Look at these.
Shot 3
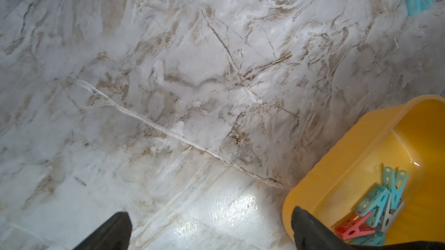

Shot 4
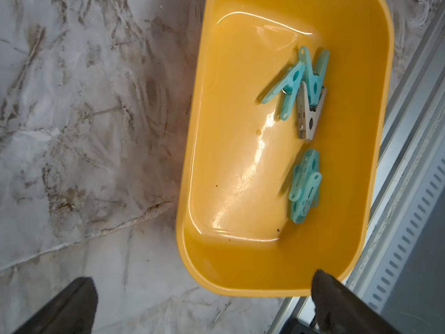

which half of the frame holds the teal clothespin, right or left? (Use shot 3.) right
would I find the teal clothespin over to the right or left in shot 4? right
